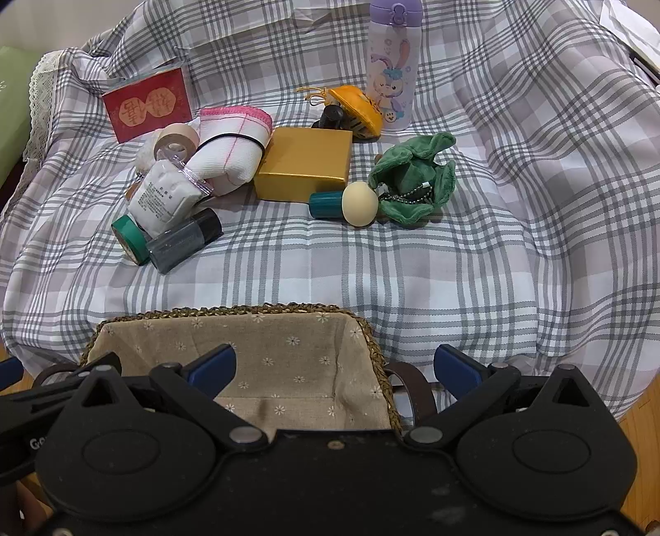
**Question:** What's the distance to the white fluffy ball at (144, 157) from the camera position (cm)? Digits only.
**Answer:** 28.3

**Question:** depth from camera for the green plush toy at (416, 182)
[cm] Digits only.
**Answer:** 24.0

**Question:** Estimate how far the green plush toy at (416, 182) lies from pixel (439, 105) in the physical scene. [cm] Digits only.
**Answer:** 22.1

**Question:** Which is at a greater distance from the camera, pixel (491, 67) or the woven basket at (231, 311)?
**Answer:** pixel (491, 67)

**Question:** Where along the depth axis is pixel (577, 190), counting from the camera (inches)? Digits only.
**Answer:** 7.9

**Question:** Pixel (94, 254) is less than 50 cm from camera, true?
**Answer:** yes

